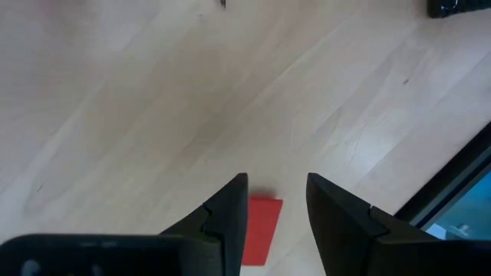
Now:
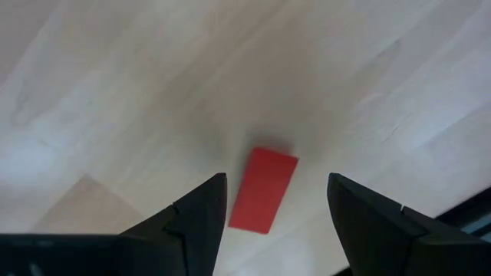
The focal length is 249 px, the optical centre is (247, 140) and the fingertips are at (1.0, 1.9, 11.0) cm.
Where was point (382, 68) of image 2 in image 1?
[332, 126]
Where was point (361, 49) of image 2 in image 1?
[317, 115]
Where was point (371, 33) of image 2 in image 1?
[323, 104]
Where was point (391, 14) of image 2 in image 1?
[334, 90]
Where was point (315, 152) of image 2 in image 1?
[293, 192]
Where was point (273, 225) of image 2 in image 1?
[268, 257]
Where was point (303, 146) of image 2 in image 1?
[284, 189]
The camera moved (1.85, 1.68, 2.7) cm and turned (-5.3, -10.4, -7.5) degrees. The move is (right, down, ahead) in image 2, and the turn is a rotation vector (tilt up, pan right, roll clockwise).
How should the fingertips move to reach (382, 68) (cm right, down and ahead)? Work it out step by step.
Same point in image 1: (332, 126)
Lens distortion: small
Corrected for the turn = (332, 126) rotated by (5.3, 10.4, 7.5) degrees = (390, 116)
Disparity in y = 116 - 68 = 48 px
Pixels from centre = 116 - 140 = -24 px
Depth = (focal length * move down - pixels from centre * move ahead) / disparity = (249 * 1.68 - (-24) * 2.7) / 48 = (418.32 - (-64.8)) / 48 = 483.12 / 48 = 10.1 cm
Right of the camera = (x - centre x) * depth / focal length = (382 - 247) * 10.1 / 249 = 5.5 cm
Down from the camera = (y - centre y) * depth / focal length = (68 - 140) * 10.1 / 249 = -2.9 cm
From the fingertips = (right, down, depth) - fingertips = (5.5, -2.9, 10.1) - (1.0, 1.9, 11.0) = (4.5, -4.8, -0.9) cm
Would closing now pinch that exact spot? no
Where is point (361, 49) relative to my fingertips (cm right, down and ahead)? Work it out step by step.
Same point in image 1: (317, 115)
Lens distortion: small
Corrected for the turn = (317, 115) rotated by (5.3, 10.4, 7.5) degrees = (375, 102)
Disparity in y = 102 - 49 = 53 px
Pixels from centre = 102 - 140 = -38 px
Depth = (focal length * move down - pixels from centre * move ahead) / disparity = (249 * 1.68 - (-38) * 2.7) / 53 = (418.32 - (-102.6)) / 53 = 520.92 / 53 = 9.8 cm
Right of the camera = (x - centre x) * depth / focal length = (361 - 247) * 9.8 / 249 = 4.5 cm
Down from the camera = (y - centre y) * depth / focal length = (49 - 140) * 9.8 / 249 = -3.6 cm
From the fingertips = (right, down, depth) - fingertips = (4.5, -3.6, 9.8) - (1.0, 1.9, 11.0) = (3.5, -5.5, -1.2) cm
Would closing now pinch that exact spot? no
